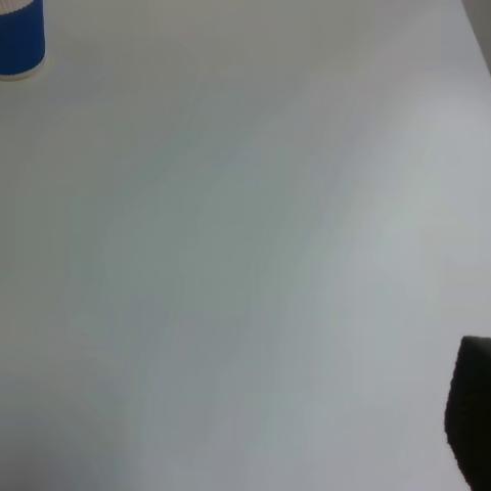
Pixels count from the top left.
### Sideways, where's the paper cup at (2, 30) compared to the fingertips in cm? Roughly is fine. Reply in plain English.
Should be 14 centimeters to the left.

### Can you tell how far the paper cup at (2, 30) is from the camera in cm? Roughly is fine. Reply in plain English.
48 centimeters, roughly.

### Which direction, up or down in its own view, must the hand go to point right at the paper cup at (2, 30)? Reply in plain English.
Looks like up.

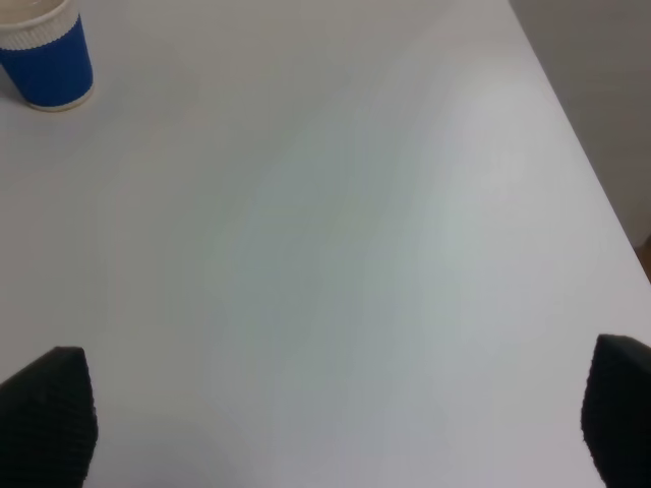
### Sideways, where's the paper cup at (44, 51) compared to the fingertips in cm? Roughly is fine. Reply in plain English.
Should be 21 centimeters to the left.

### Can you tell how far the paper cup at (44, 51) is from the camera in cm? Roughly is fine. Reply in plain English.
46 centimeters, roughly.

### Which direction, up or down in its own view, must the hand go to point right at the paper cup at (44, 51)? Reply in plain English.
Looks like up.

